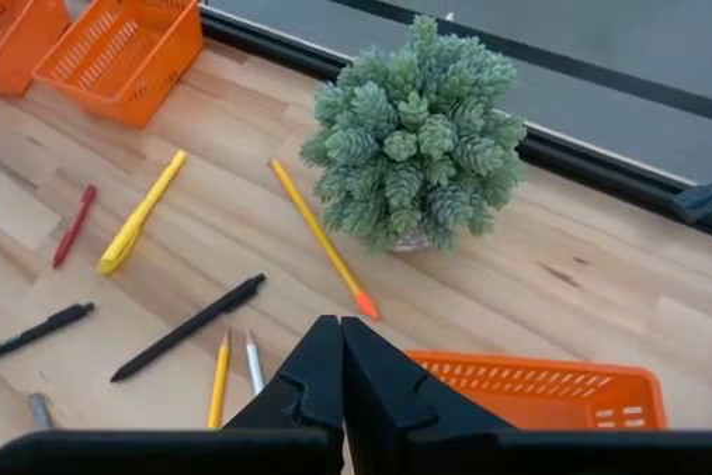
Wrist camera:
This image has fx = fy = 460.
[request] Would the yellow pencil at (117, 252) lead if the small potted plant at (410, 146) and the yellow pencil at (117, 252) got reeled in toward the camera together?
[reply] No
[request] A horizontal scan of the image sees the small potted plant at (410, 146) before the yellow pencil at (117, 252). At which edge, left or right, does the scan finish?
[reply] Left
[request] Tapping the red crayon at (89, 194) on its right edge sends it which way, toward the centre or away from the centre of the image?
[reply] Away from the centre
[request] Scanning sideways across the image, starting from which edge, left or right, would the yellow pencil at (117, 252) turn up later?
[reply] Right
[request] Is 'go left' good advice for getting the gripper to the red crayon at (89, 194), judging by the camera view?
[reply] Yes
